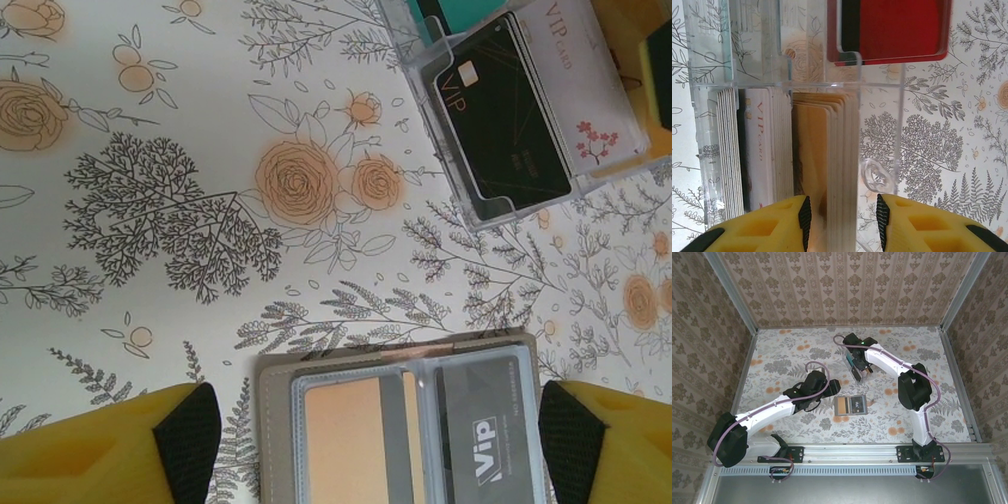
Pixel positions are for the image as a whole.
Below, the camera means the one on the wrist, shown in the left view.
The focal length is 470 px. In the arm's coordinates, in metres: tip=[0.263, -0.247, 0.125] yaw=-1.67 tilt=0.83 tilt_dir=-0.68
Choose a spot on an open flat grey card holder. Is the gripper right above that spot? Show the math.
Open flat grey card holder: pixel (274, 424)
Going straight down, the gripper lands at: (236, 371)
Offset right in the image ≈ 0.015 m
Offset up in the image ≈ -0.021 m
Image right, in the arm's axes = (cos(yaw), sin(yaw)) = (cos(-1.67), sin(-1.67)) = (-0.099, -0.995)
Image up, in the arm's axes = (-sin(yaw), cos(yaw)) = (0.995, -0.099)
Move = offset right × image right + offset up × image up = 0.015 × (-0.099, -0.995) + (-0.021) × (0.995, -0.099) = (-0.022, -0.013) m
Target = tip + move = (0.263, -0.247) + (-0.022, -0.013) = (0.241, -0.260) m
Distance to move = √((-0.022)² + (-0.013)²) = 0.026 m
Lined up (within 0.02 m)? 0.026 ≥ 0.02, so no
